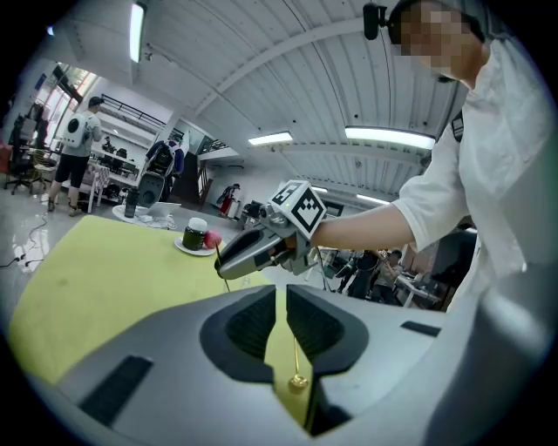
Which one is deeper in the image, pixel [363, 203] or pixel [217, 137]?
Pixel [363, 203]

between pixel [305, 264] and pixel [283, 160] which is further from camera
Pixel [283, 160]

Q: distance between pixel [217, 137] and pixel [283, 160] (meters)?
Around 1.90 m

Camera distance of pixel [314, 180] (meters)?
Around 4.00 m

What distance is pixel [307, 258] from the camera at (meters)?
Around 0.25 m

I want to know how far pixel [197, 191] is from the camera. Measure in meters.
Around 4.34 m

